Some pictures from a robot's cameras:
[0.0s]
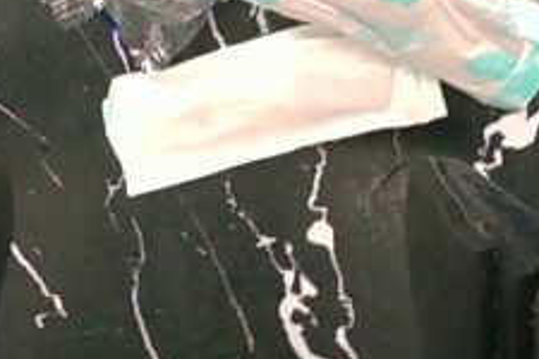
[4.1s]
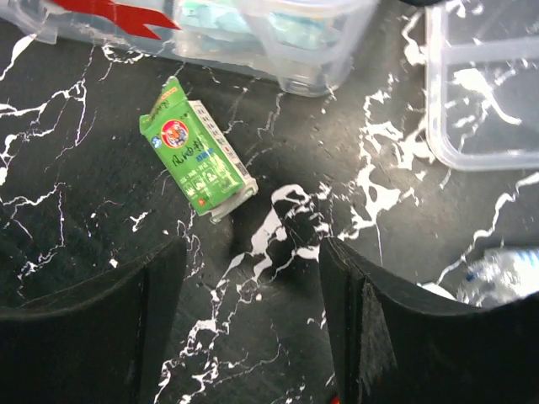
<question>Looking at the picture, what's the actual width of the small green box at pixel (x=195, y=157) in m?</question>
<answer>about 0.037 m</answer>
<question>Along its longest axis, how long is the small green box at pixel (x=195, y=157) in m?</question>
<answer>about 0.074 m</answer>
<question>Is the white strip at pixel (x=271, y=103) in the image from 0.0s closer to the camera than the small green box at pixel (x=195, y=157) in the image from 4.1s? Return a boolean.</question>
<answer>false</answer>
